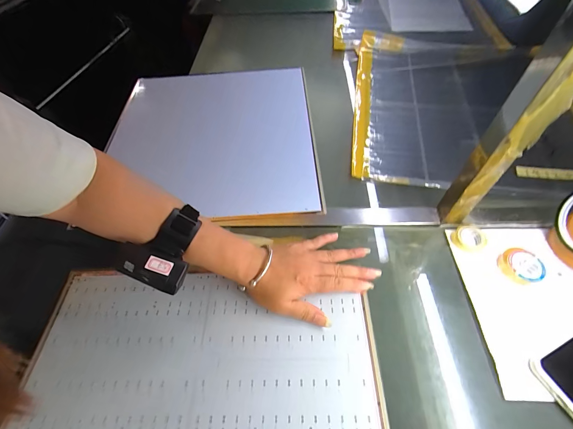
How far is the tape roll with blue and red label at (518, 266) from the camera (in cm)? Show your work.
Edge pixels: (500, 253), (543, 279)
Real size ≈ 6.5 cm
Size in pixels = √((543 − 500)² + (279 − 253)²) = 50 px
Focal length ≈ 280 px
Depth = focal length × real size ÷ size in pixels = 280 × 6.5 ÷ 50 = 36.4 cm
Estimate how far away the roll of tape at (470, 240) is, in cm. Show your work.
Edge pixels: (450, 238), (486, 238)
Real size ≈ 5.2 cm
Size in pixels = 486 − 450 = 36 px
Depth = focal length × real size ÷ size in pixels = 280 × 5.2 ÷ 36 = 40.4 cm
